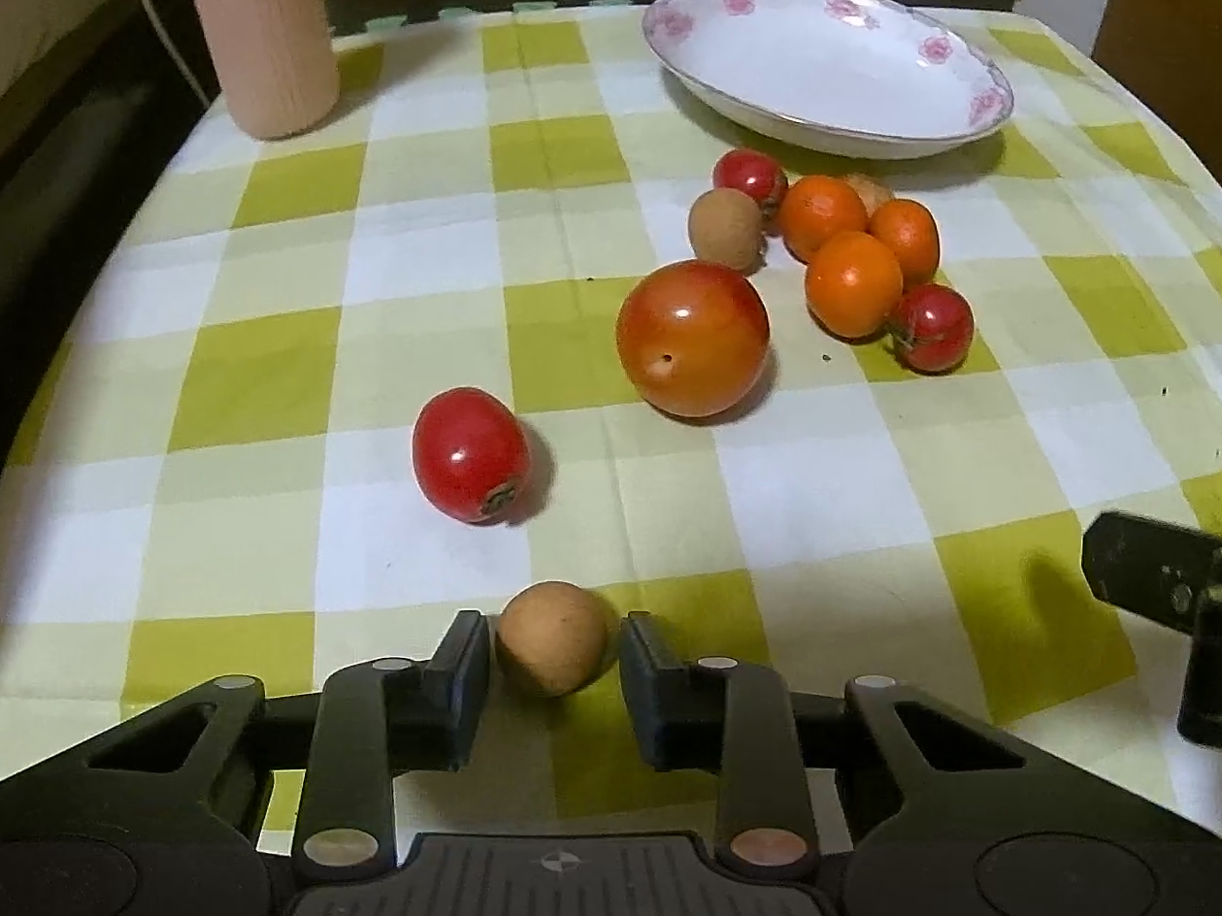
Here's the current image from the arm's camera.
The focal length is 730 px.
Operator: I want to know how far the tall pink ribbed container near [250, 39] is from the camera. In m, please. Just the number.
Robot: 0.263
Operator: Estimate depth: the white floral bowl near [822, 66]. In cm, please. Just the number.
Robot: 32.5
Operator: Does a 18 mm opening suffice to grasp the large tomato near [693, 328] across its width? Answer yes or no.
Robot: No.
